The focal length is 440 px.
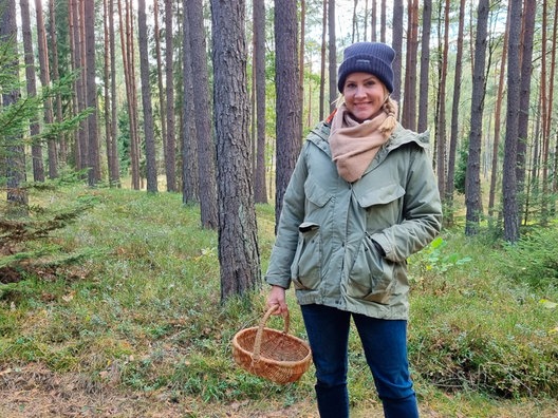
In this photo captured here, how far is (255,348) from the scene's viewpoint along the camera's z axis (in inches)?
101

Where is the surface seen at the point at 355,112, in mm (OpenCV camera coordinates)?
(392, -495, 2248)

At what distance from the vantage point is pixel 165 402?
3520 millimetres

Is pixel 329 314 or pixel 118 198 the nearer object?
pixel 329 314

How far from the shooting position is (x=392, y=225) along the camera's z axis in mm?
2136

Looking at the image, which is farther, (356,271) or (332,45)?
(332,45)

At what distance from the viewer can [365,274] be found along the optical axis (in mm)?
2039

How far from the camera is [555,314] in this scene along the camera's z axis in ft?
16.2

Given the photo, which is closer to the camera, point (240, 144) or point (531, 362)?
point (531, 362)

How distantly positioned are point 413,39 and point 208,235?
36.5 feet

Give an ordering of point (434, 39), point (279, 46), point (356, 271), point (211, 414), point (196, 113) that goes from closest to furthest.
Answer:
point (356, 271), point (211, 414), point (279, 46), point (196, 113), point (434, 39)

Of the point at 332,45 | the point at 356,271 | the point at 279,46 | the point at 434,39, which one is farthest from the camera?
the point at 434,39

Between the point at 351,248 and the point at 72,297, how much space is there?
13.8ft

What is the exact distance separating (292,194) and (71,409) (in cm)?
260

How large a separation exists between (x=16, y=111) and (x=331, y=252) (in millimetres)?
4609

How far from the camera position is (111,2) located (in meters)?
19.7

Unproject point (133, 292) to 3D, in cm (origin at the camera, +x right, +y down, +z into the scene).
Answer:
(-180, 104, 538)

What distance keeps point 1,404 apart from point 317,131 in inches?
128

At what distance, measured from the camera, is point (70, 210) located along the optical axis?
224 inches

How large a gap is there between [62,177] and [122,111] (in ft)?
98.4

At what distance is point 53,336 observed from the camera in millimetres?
4270

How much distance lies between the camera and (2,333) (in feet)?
14.2

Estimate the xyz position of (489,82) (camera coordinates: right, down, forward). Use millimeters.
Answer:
(18445, -11053, 38678)
